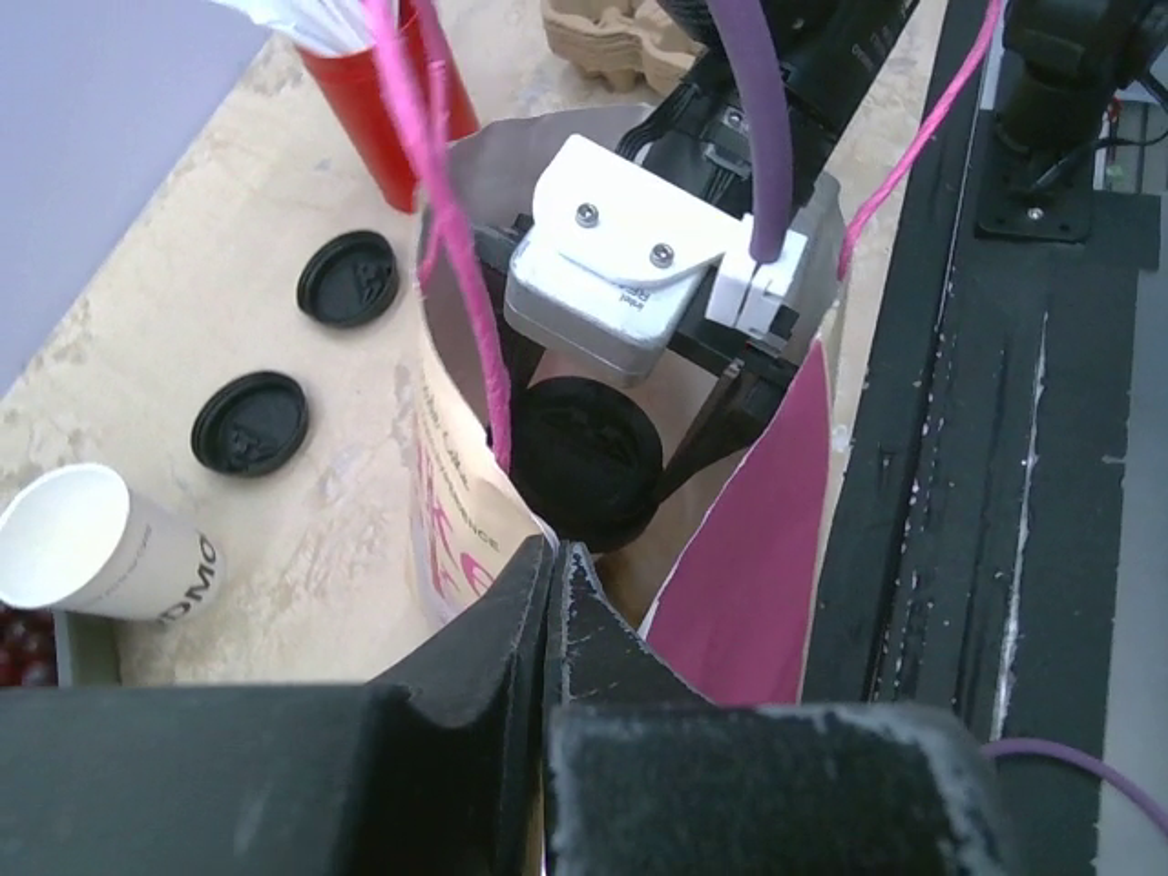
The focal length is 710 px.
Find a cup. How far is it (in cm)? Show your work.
Position in the image: (86, 546)
Edge pixels: (105, 615), (120, 476)
Span in pixels = √((120 − 105)² + (615 − 476)²) = 140 px
True span ≈ 8.5 cm
Depth = focal length × true span ÷ span in pixels = 710 × 8.5 ÷ 140 = 43.1 cm
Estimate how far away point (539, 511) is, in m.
0.316
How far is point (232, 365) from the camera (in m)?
0.589
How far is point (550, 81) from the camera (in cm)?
67.4
